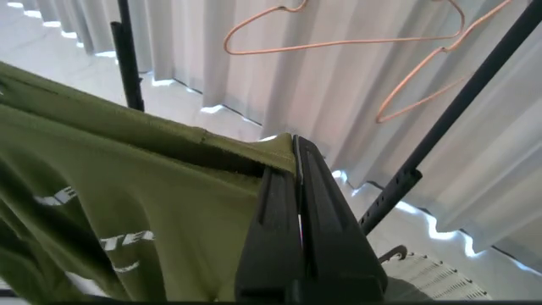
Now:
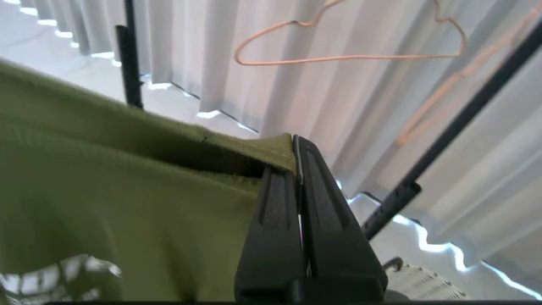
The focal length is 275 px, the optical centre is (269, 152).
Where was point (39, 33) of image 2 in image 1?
[43, 35]
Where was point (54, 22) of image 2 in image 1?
[58, 23]
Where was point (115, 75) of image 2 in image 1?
[118, 74]
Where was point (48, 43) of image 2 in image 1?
[53, 44]
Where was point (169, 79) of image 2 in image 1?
[172, 75]
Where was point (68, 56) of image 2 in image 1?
[73, 56]
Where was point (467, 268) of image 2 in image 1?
[476, 254]
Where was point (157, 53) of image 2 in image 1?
[159, 50]
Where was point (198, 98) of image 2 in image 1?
[201, 93]
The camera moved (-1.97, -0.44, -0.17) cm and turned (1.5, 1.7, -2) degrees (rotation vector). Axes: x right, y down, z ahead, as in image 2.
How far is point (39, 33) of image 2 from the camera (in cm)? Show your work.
Same point in image 1: (43, 35)
Lens distortion: small
With the camera's turn undone = (43, 35) rotated by (-1.5, -1.7, 2) degrees = (36, 33)
Shift in x = 36 - 39 = -3 px, too small to triangulate
Estimated depth ~ 178.8 cm
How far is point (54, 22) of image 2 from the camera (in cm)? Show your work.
Same point in image 1: (58, 23)
Lens distortion: small
With the camera's turn undone = (58, 23) rotated by (-1.5, -1.7, 2) degrees = (52, 21)
Shift in x = 52 - 54 = -2 px, too small to triangulate
Estimated depth ~ 186.5 cm
